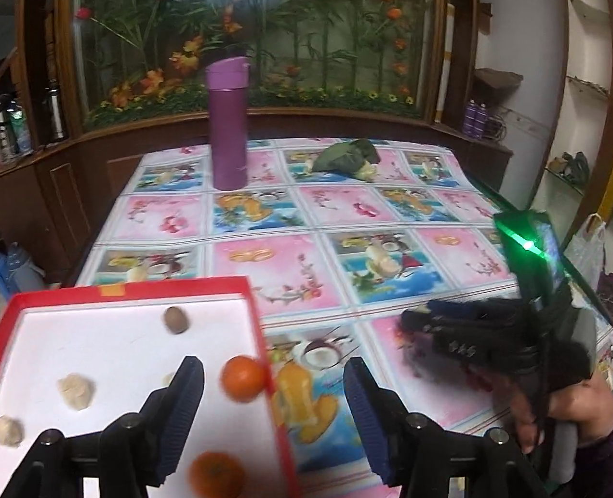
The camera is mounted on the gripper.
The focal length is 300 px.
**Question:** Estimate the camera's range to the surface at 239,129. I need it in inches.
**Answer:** Approximately 17.3in.

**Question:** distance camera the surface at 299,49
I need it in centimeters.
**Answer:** I'd estimate 118.6cm.

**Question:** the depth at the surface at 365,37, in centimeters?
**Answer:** It's about 120.7cm away.

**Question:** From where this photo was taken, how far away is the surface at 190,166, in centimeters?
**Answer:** It's 55.7cm away.

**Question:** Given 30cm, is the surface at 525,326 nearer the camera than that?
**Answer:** yes

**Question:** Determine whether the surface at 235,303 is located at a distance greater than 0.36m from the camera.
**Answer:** no

